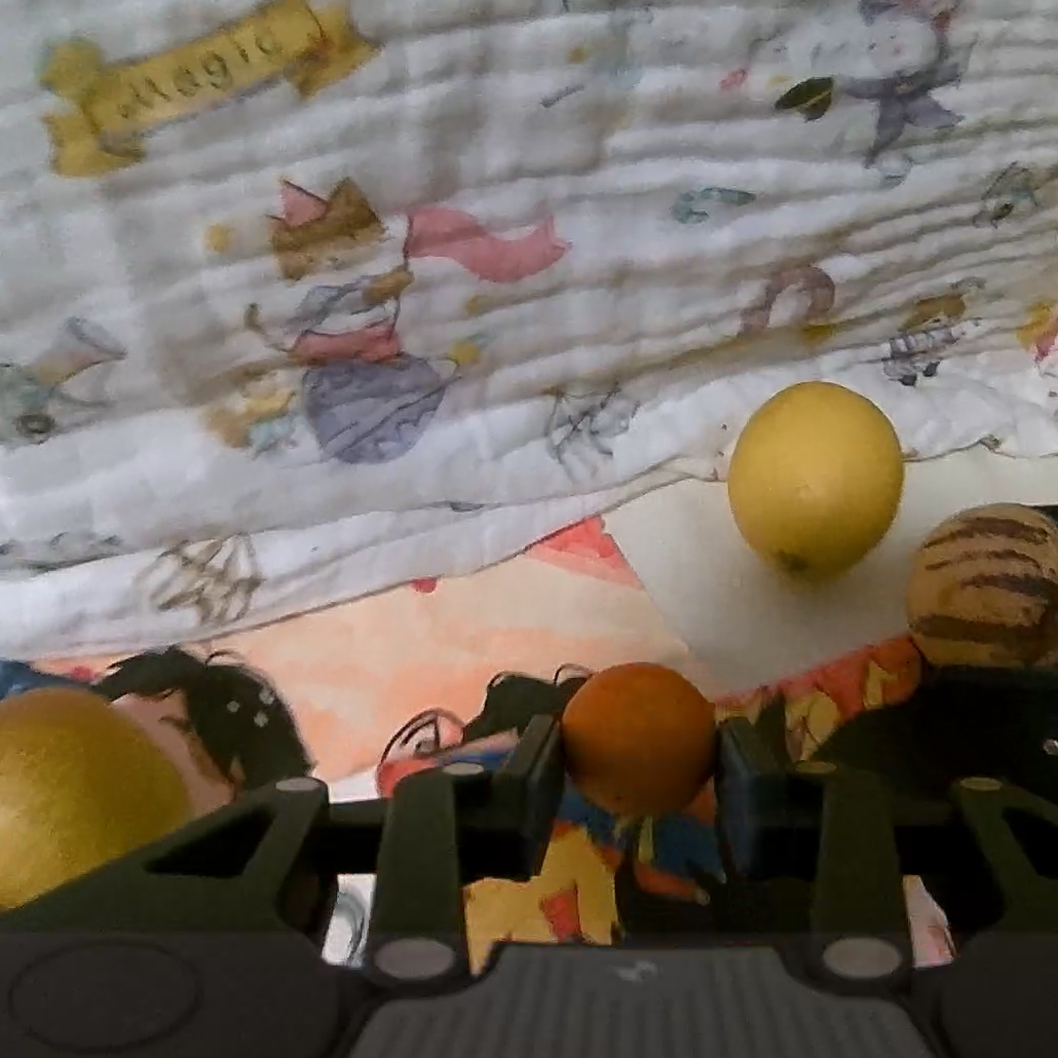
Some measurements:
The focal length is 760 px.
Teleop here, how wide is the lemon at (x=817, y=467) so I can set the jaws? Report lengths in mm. 52 mm.
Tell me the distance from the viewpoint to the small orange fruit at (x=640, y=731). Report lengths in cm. 14.5 cm.
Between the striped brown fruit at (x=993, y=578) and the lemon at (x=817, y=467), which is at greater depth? The lemon.
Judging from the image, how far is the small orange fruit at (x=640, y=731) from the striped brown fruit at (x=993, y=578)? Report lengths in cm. 9.3 cm.
